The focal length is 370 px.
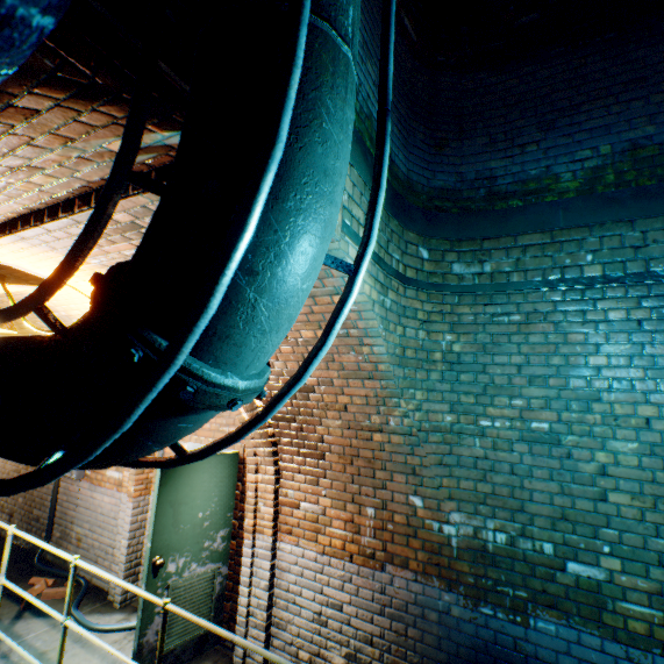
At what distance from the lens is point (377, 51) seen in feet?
9.98

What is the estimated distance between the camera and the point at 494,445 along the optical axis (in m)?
3.26

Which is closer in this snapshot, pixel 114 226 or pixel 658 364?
pixel 114 226

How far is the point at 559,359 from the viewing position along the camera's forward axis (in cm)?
315

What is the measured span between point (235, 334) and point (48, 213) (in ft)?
6.44

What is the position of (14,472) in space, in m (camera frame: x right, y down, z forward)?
(-5.85, 2.59, 6.76)

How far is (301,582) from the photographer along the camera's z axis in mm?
3848

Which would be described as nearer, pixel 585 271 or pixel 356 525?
pixel 585 271

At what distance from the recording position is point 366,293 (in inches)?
109

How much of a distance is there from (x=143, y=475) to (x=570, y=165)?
241 inches

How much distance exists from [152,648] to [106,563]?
2.14m

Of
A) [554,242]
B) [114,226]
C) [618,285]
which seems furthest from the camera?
[554,242]

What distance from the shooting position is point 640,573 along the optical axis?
106 inches

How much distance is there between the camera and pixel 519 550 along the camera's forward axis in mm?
3055

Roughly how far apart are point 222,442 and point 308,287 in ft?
2.08

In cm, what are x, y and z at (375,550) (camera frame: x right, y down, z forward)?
(40, 207, 355)

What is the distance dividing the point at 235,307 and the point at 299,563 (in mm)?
3893

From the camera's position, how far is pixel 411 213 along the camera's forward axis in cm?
355

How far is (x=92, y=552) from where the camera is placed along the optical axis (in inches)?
213

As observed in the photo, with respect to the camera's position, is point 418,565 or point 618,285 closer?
point 618,285

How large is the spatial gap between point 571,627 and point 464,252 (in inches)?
123

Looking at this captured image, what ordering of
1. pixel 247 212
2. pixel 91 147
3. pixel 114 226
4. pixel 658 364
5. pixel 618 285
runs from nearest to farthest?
1. pixel 247 212
2. pixel 91 147
3. pixel 114 226
4. pixel 658 364
5. pixel 618 285

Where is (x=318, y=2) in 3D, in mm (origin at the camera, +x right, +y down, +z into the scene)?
(-37, -832, 933)
